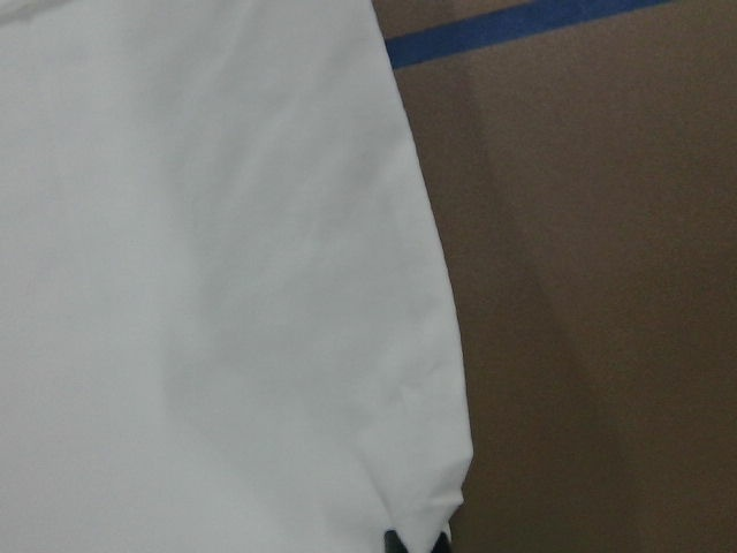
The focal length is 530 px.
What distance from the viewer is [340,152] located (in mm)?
175

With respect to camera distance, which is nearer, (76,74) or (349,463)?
(349,463)

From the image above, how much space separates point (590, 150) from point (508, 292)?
4.9cm

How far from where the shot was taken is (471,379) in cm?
17.1

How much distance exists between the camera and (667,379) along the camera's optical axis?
0.16 metres

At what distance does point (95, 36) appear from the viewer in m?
0.19

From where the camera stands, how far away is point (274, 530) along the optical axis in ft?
0.58

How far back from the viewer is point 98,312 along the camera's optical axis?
194 millimetres

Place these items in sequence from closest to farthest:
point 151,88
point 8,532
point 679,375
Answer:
point 679,375 → point 151,88 → point 8,532

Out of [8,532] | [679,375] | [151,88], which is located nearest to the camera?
[679,375]

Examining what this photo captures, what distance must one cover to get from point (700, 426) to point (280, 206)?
146mm

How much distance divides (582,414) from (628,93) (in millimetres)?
98

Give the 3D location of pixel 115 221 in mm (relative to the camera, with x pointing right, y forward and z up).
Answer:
(-91, 192, 19)

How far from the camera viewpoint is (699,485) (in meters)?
0.16

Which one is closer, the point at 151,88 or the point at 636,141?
the point at 636,141

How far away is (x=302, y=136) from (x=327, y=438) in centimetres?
10.0

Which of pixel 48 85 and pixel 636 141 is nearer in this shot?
pixel 636 141

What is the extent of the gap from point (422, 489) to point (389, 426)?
21 millimetres

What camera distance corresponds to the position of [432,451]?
0.16 metres

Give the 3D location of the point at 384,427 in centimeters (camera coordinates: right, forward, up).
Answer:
(0.4, 16.9, -4.9)

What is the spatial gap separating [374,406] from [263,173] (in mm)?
85

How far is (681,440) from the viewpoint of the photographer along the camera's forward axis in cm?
15.8

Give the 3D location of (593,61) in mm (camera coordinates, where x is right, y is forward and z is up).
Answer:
(67, 160, 64)
